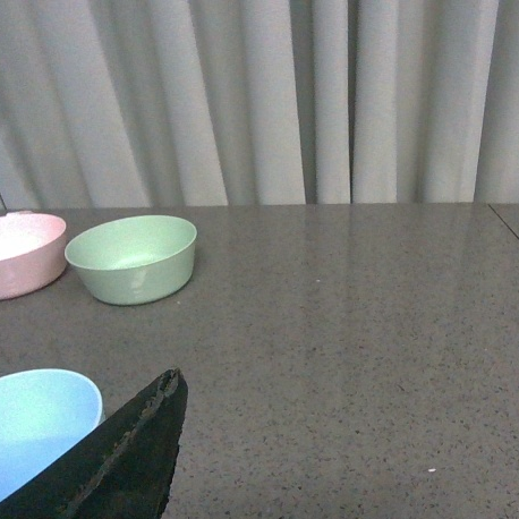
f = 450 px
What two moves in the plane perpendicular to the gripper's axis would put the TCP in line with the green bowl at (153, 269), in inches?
left by 5.9; down by 4.6
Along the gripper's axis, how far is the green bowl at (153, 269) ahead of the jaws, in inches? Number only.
10.2
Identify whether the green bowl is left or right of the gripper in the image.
left
